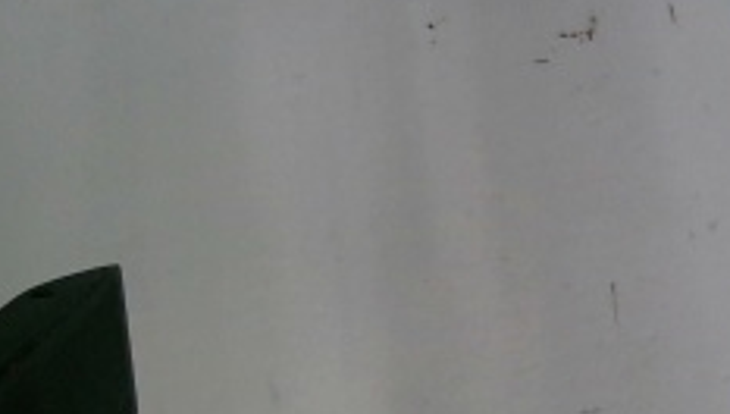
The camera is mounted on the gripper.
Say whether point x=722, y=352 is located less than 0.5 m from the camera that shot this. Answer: Yes
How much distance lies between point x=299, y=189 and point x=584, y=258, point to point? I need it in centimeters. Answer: 10.4
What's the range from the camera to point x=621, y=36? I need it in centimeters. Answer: 24.7
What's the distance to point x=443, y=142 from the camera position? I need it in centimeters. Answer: 24.3
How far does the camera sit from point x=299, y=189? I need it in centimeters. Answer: 24.2
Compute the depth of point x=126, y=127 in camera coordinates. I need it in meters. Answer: 0.243
